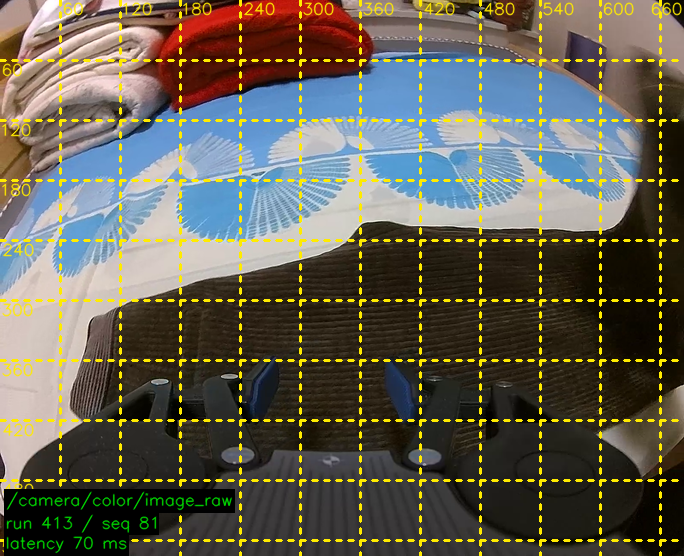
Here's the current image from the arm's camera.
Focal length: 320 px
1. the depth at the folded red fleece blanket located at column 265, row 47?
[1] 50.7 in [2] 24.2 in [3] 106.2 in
2
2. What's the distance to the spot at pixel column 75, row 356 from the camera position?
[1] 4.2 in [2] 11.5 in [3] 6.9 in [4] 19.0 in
2
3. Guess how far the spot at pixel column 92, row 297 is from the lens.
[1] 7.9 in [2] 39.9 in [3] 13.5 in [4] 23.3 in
3
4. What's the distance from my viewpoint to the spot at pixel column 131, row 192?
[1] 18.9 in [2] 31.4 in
1
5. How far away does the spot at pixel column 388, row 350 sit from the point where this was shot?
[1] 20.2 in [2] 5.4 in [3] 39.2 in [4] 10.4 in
4
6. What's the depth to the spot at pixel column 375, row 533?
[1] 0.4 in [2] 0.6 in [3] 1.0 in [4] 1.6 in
4
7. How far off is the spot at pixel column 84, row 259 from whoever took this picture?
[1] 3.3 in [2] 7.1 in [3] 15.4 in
3
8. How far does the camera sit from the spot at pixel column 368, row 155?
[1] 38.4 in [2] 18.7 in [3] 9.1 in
2
